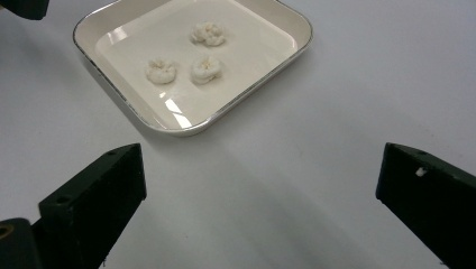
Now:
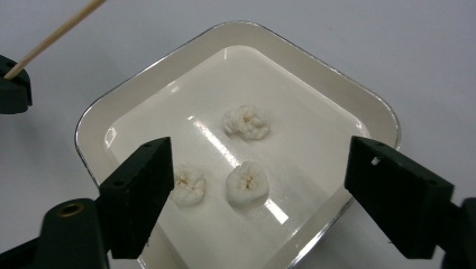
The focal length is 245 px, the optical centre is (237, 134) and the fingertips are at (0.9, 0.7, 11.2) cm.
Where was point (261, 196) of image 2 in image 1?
[215, 73]
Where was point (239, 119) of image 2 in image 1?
[202, 28]
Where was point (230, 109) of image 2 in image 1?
[196, 23]
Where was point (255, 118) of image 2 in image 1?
[214, 27]
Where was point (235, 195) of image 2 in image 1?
[196, 71]
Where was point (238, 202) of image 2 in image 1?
[198, 75]
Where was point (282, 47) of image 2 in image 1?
out of view
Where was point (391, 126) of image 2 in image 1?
[307, 31]
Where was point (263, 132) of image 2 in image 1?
[220, 39]
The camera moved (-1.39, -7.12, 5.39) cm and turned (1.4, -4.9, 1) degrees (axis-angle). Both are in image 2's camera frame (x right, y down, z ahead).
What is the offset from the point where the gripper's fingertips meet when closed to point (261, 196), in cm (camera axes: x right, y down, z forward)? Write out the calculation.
Match in image 1: (215, 73)
Lens distortion: small
With the camera's turn undone = (215, 73) rotated by (-1.4, 4.9, -1) degrees = (235, 80)
Disparity in y = 80 - 196 = -116 px
Pixels from centre = 80 - 134 = -54 px
Depth = (focal length * move down - pixels from centre * move ahead) / disparity = (245 * (-7.12) - (-54) * 5.39) / (-116) = (-1744.4 - (-291.06)) / (-116) = -1453.34 / (-116) = 12.5 cm
Right of the camera = (x - centre x) * depth / focal length = (261 - 237) * 12.5 / 245 = 1.2 cm
Down from the camera = (y - centre y) * depth / focal length = (196 - 134) * 12.5 / 245 = 3.2 cm
From the fingertips = (right, down, depth) - fingertips = (1.2, 3.2, 12.5) - (0.9, 0.7, 11.2) = (0.3, 2.5, 1.3) cm
Would the fingertips close on that exact spot? no
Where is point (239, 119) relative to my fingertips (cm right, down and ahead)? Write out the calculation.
Match in image 1: (202, 28)
Lens distortion: small
With the camera's turn undone = (202, 28) rotated by (-1.4, 4.9, -1) degrees = (222, 36)
Disparity in y = 36 - 119 = -83 px
Pixels from centre = 36 - 134 = -98 px
Depth = (focal length * move down - pixels from centre * move ahead) / disparity = (245 * (-7.12) - (-98) * 5.39) / (-83) = (-1744.4 - (-528.22)) / (-83) = -1216.18 / (-83) = 14.7 cm
Right of the camera = (x - centre x) * depth / focal length = (239 - 237) * 14.7 / 245 = 0.1 cm
Down from the camera = (y - centre y) * depth / focal length = (119 - 134) * 14.7 / 245 = -0.9 cm
From the fingertips = (right, down, depth) - fingertips = (0.1, -0.9, 14.7) - (0.9, 0.7, 11.2) = (-0.8, -1.6, 3.5) cm
Would the fingertips close on that exact spot? no
